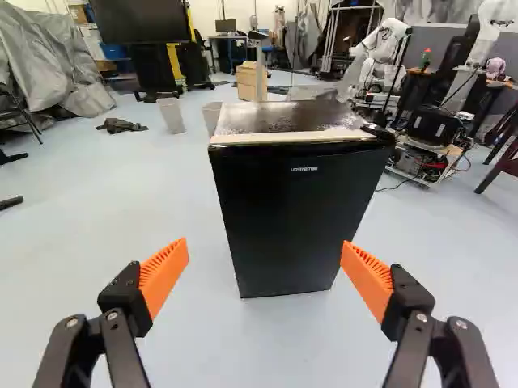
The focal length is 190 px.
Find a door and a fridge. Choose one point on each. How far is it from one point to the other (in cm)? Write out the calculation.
Door: pixel (279, 242), depth ≈ 69.3 cm
Fridge: pixel (291, 194), depth ≈ 55.3 cm
Offset across the image ≈ 17.1 cm
Depth offset = 69.3 − 55.3 = 14.0 cm
Distance = √(offset across the image² + depth offset²) = √(17.1² + 14.0²) = 22.1 cm
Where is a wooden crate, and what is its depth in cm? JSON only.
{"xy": [249, 83], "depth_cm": 351.4}
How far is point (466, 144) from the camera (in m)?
1.448
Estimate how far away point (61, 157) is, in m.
2.139
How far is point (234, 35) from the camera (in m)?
5.596
